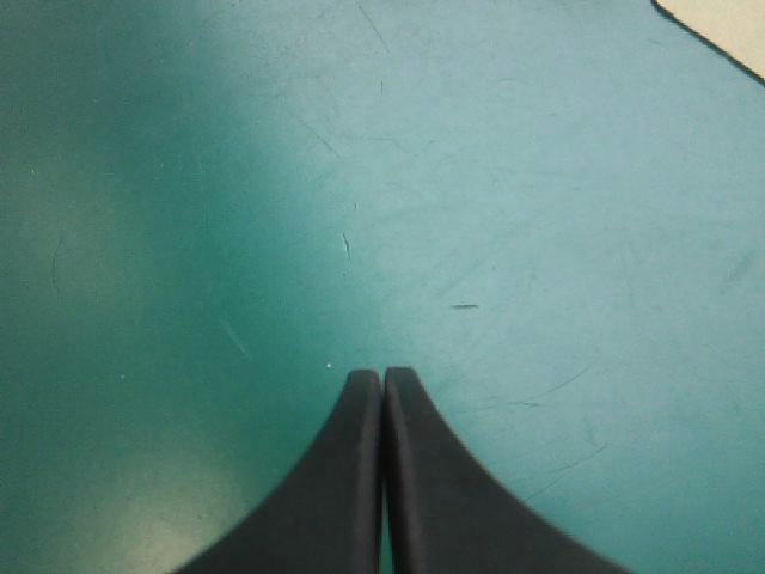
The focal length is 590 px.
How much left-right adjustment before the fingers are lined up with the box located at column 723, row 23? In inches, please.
right 5.5 inches
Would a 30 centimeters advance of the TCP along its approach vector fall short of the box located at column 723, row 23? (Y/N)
N
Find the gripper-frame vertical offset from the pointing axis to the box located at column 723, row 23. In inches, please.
up 3.0 inches
